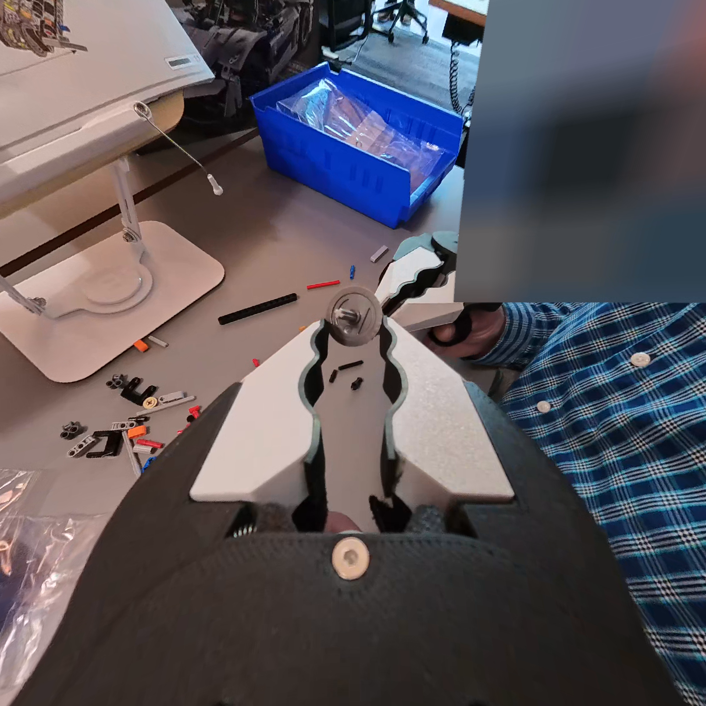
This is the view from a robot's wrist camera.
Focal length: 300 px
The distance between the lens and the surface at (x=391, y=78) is 255 cm.
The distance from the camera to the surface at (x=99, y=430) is 29 cm.
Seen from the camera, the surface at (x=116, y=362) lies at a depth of 33 cm.
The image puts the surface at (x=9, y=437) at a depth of 28 cm.
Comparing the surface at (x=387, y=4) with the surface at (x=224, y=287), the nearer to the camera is the surface at (x=224, y=287).
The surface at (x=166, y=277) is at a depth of 39 cm.
